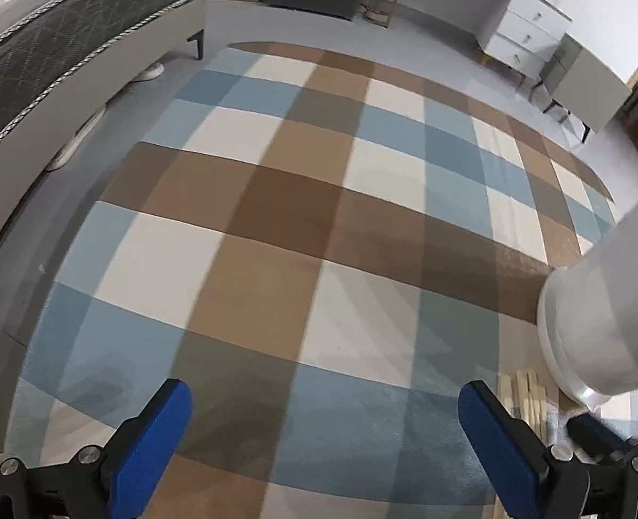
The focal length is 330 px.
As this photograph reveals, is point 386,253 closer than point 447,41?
Yes

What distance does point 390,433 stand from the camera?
15.1 cm

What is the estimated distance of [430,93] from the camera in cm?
34.2

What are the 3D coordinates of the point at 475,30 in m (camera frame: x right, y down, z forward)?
(0.964, -1.487, 1.555)

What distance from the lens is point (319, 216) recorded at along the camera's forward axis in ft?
0.700

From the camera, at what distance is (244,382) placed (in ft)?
0.502

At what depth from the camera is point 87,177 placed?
0.616m

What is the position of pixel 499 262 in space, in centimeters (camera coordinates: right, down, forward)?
(13.7, 0.0, 22.5)

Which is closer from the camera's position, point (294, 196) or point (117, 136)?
point (294, 196)

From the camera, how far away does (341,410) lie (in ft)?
0.505

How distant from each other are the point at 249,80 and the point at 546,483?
0.354 m

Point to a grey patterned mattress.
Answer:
(4, 73)

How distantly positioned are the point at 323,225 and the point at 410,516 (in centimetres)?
17.9

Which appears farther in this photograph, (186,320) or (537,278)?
(537,278)

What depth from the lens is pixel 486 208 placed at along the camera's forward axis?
0.253 meters

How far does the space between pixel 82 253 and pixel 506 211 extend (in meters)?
0.328

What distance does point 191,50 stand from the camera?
0.973 meters

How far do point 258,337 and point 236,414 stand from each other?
4.2cm

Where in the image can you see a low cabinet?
(592, 79)
